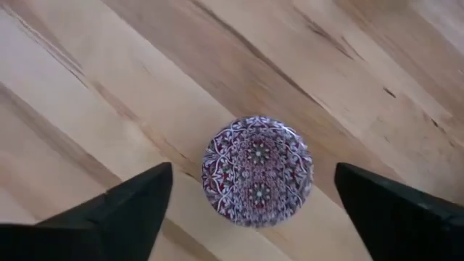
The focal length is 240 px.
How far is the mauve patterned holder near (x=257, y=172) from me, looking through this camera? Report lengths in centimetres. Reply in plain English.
The distance between the camera and the mauve patterned holder comes out to 12 cm.
